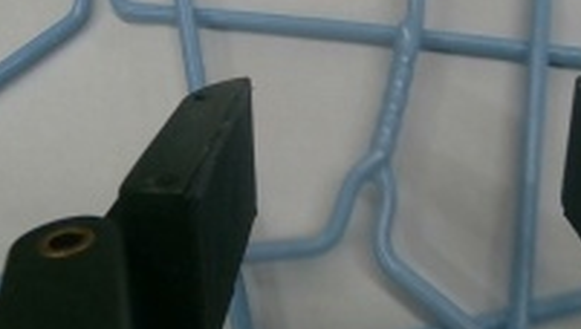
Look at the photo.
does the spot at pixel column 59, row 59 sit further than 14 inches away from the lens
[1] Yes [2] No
[2]
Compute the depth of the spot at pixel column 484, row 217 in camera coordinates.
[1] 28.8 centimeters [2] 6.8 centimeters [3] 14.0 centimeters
[3]
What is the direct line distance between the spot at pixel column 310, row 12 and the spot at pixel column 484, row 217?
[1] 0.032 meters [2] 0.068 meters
[2]
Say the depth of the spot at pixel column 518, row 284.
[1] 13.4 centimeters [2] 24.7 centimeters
[1]
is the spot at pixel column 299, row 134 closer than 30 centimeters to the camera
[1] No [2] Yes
[2]
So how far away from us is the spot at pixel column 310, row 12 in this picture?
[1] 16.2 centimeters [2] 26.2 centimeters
[1]
